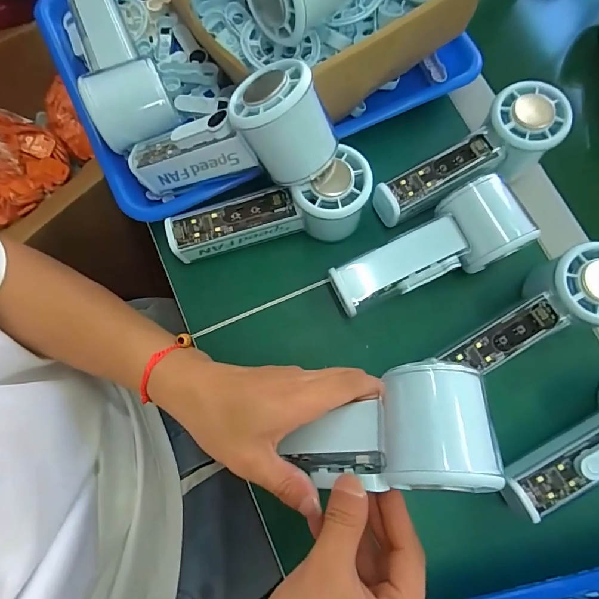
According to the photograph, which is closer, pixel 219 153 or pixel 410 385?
pixel 410 385

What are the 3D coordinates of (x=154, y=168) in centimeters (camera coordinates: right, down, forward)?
(-10.9, -9.8, 30.0)

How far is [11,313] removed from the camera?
10.66 inches

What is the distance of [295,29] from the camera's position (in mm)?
264

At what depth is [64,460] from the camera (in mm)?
246

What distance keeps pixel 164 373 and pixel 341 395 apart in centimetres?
11.3

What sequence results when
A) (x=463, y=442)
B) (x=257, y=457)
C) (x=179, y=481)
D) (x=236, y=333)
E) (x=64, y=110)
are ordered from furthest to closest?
(x=64, y=110) > (x=179, y=481) > (x=236, y=333) > (x=257, y=457) > (x=463, y=442)

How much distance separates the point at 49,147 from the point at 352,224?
0.575 meters

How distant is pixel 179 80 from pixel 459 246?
27.3 centimetres

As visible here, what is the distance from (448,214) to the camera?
301 mm

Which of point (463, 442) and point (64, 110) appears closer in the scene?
point (463, 442)

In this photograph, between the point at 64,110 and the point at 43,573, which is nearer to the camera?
the point at 43,573

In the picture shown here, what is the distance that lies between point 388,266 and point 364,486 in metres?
0.153

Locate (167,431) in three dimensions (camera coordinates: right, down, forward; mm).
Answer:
(-125, 125, 377)

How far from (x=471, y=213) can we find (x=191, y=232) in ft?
0.682

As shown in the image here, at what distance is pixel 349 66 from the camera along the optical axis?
0.282 m

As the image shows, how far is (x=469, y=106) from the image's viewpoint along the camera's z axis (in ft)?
1.169

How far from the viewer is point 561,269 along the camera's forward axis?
0.902 feet

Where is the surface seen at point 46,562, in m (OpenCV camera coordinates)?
(-0.143, 0.149, 0.225)

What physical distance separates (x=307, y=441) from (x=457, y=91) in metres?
0.311

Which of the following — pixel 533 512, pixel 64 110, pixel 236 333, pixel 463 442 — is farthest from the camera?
pixel 64 110

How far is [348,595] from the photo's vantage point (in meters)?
0.189

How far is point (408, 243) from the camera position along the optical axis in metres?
0.302
